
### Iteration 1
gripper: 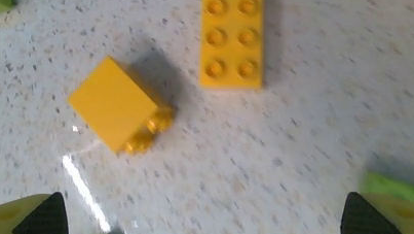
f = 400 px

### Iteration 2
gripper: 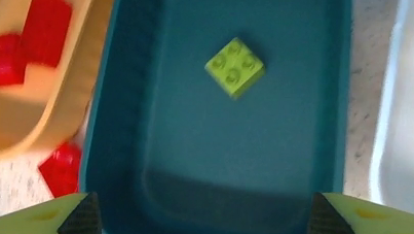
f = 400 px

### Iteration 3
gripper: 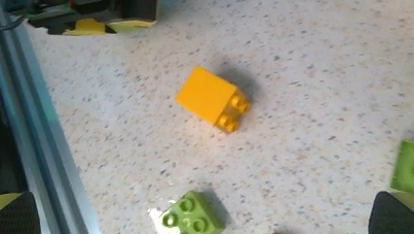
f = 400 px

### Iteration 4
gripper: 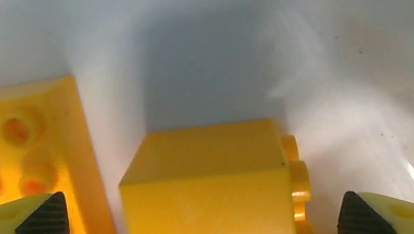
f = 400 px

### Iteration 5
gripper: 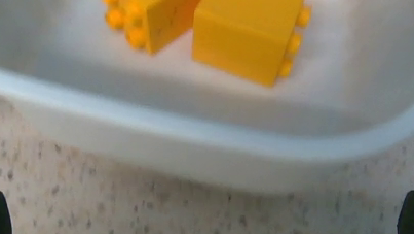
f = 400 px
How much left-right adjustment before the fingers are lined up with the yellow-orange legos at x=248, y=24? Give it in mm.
It's 18 millimeters to the right.

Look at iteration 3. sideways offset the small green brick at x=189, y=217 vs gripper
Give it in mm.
Roughly 8 millimeters to the left for the small green brick at x=189, y=217.

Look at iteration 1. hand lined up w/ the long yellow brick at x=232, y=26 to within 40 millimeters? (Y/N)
Y

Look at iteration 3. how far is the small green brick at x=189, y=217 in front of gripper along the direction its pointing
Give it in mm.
130 millimeters along the approach axis.

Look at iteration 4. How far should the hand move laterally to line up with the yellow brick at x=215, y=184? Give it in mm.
Best guess: 3 millimeters to the right.

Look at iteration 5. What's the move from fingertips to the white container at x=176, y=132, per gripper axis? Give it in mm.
Head 7 millimeters to the left, 15 millimeters up and 11 millimeters forward.

